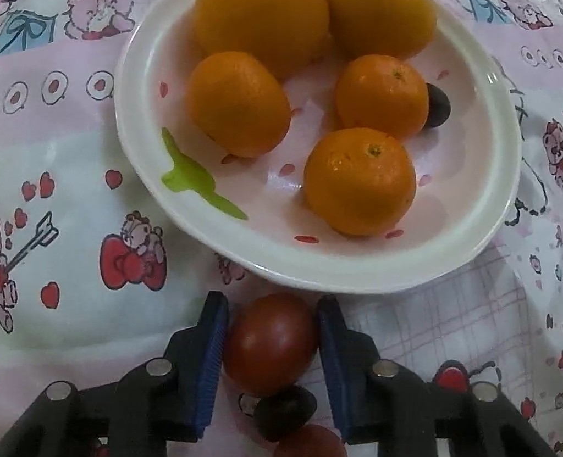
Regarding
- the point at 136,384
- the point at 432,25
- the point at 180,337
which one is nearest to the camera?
the point at 136,384

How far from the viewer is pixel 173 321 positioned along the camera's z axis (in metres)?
0.12

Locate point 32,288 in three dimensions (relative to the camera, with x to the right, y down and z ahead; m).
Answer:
(-0.097, 0.024, 0.105)

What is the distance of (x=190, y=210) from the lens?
112mm

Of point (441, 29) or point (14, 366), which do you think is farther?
point (441, 29)

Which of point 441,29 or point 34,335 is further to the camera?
point 441,29

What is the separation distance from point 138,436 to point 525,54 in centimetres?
29.7

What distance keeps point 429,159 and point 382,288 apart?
8.1 cm

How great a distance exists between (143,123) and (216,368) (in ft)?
0.31

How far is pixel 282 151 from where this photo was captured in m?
0.15

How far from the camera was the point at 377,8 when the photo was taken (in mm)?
128

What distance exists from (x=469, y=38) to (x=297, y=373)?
19.9 cm

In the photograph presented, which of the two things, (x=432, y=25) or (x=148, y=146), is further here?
(x=432, y=25)

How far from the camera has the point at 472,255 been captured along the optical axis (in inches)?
4.62

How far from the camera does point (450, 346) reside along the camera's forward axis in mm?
131

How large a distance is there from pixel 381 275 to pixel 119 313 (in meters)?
0.10

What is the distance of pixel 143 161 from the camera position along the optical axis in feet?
0.37

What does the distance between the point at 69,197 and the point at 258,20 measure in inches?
4.11

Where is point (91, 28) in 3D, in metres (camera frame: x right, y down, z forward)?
(-0.099, -0.104, 0.134)

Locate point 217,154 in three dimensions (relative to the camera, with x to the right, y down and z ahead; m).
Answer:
(-0.027, -0.031, 0.138)

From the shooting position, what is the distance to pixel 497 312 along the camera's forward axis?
133 millimetres

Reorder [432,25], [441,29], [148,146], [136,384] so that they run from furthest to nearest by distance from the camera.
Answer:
[441,29]
[432,25]
[148,146]
[136,384]

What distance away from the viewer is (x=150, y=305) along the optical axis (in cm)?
11.7
